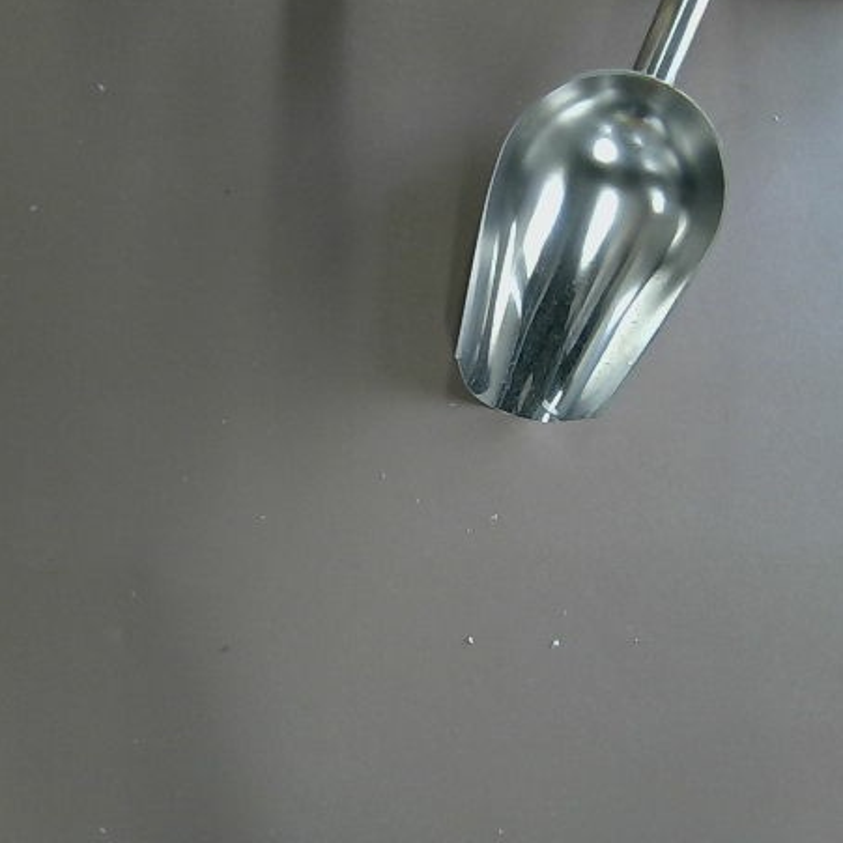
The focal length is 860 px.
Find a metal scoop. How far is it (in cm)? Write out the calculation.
Pixel: (604, 202)
Edges: (501, 150), (722, 205)
Size in the image = √((722 - 501)² + (205 - 150)²) = 228 px
Physical size ≈ 9.5 cm
Depth = focal length × physical size / size in the image = 860 × 9.5 / 228 = 35.8 cm
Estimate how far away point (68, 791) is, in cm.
35.7
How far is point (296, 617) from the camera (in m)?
0.371
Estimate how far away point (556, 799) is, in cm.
39.0
